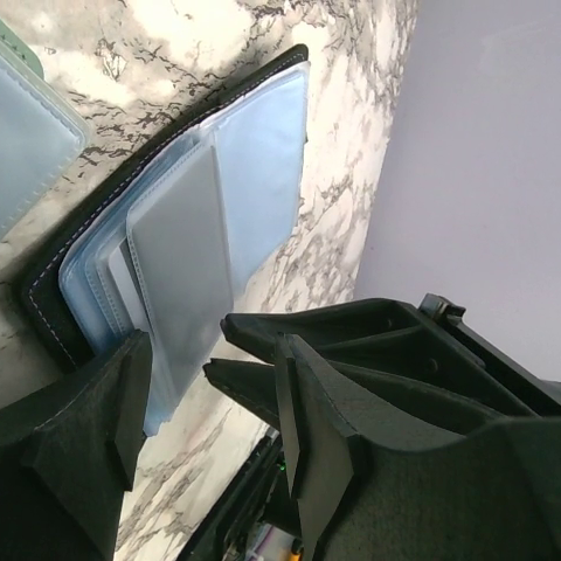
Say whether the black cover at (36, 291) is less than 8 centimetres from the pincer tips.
Yep
